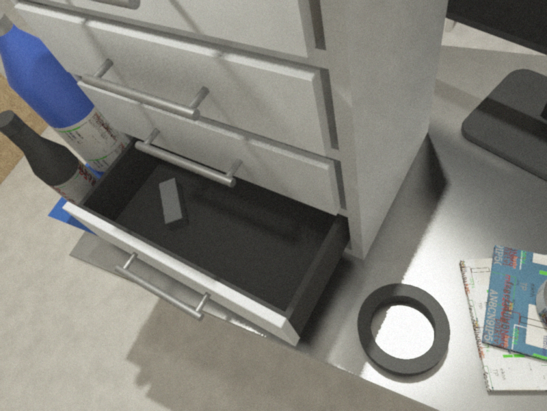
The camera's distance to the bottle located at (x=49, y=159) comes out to 58.9 cm.
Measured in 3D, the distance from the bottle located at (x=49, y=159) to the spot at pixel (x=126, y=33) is 29.1 cm.
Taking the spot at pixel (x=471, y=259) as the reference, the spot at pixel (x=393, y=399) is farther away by 50.8 cm.
